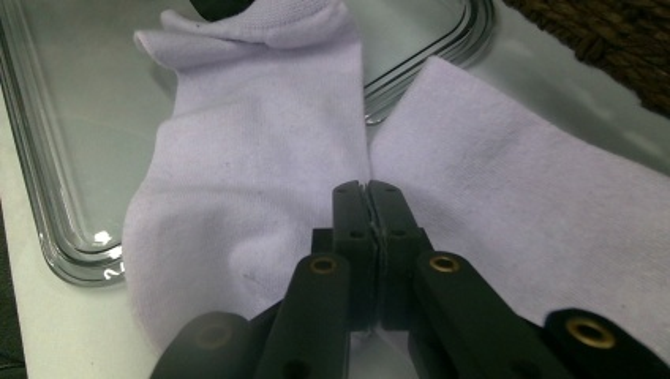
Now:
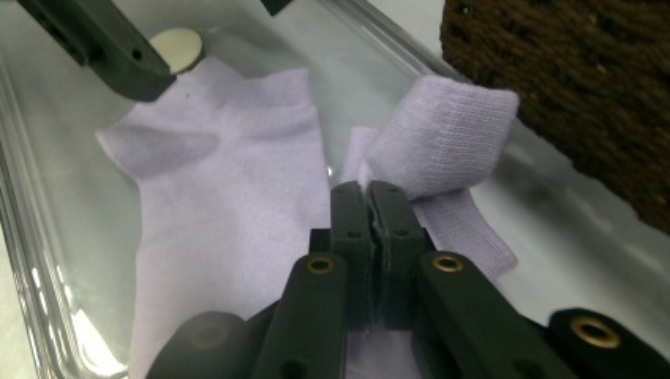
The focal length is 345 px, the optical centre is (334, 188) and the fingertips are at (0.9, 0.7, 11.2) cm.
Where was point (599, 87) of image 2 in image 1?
out of view
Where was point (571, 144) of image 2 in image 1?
[573, 29]
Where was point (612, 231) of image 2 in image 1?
[611, 119]
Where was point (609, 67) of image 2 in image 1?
out of view
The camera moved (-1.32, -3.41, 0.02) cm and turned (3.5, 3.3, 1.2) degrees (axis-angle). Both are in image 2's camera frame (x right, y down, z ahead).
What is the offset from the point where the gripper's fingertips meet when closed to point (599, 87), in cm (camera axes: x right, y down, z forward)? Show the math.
Same point in image 1: out of view, so can't triangulate
Depth by eye ≈ 11.2 cm
Right of the camera = (x − centre x) × depth ÷ focal length = (599 − 334) × 11.2 ÷ 345 = 8.6 cm
Down from the camera = (y − centre y) × depth ÷ focal length = (87 − 188) × 11.2 ÷ 345 = -3.3 cm
From the fingertips = (right, down, depth) − fingertips = (8.6, -3.3, 11.2) − (0.9, 0.7, 11.2) = (7.7, -4.0, 0.0) cm
Between the fingers? no
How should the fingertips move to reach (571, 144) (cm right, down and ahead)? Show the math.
Same point in image 1: (573, 29)
Lens distortion: small
With the camera's turn undone = (573, 29) rotated by (-3.5, -3.3, -1.2) degrees = (536, 55)
Shift in y = 55 − 144 = -89 px
Pixels from centre = 55 − 188 = -133 px
Depth = (focal length × move down − pixels from centre × move ahead) ÷ shift = (345 × (-3.41) − (-133) × 0.02) ÷ (-89) = (-1176.45 − (-2.66)) ÷ (-89) = -1173.79 ÷ (-89) = 13.2 cm
Right of the camera ≈ 9.2 cm
Down from the camera ≈ -1.7 cm
From the fingertips = (right, down, depth) − fingertips = (9.2, -1.7, 13.2) − (0.9, 0.7, 11.2) = (8.3, -2.4, 2.0) cm
Between the fingers? no
